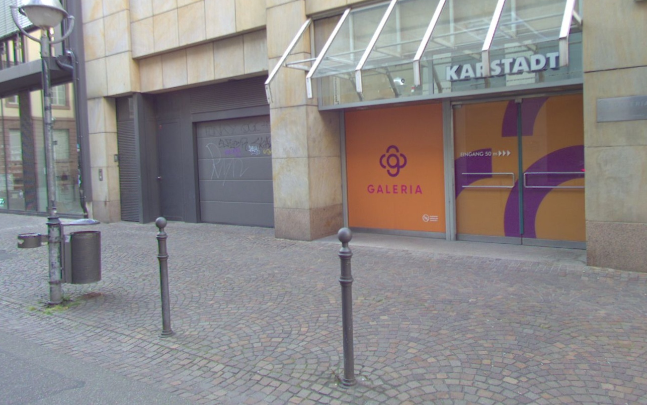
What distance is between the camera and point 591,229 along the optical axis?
7115 millimetres

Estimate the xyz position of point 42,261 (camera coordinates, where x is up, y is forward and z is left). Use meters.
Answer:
(-0.96, 8.40, 4.69)

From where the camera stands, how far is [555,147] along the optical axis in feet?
23.7

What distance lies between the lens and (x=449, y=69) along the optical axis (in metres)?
7.16

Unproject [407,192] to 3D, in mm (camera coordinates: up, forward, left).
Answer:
(169, 8709, -1474)

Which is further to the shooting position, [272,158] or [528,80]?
[272,158]

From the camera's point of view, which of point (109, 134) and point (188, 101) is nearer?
point (188, 101)

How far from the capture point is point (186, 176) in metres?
11.7

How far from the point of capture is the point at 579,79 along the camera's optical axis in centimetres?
632

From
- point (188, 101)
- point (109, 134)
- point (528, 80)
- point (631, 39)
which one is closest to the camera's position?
point (631, 39)

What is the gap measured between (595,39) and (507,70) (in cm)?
114

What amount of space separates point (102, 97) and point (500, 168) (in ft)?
31.8

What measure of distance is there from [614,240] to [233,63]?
731 cm

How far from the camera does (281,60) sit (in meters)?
7.88

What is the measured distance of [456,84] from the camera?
7.28m

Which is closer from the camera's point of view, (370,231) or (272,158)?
(370,231)

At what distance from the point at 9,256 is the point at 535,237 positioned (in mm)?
8946

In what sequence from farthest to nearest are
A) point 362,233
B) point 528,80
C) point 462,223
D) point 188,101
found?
1. point 188,101
2. point 362,233
3. point 462,223
4. point 528,80

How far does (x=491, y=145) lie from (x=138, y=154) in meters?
8.22

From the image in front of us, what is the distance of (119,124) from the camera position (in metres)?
12.5

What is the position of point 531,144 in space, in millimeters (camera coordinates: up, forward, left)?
(851, 7413, -3137)

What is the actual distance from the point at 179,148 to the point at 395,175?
5553 millimetres

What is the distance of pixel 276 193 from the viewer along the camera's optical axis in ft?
33.6
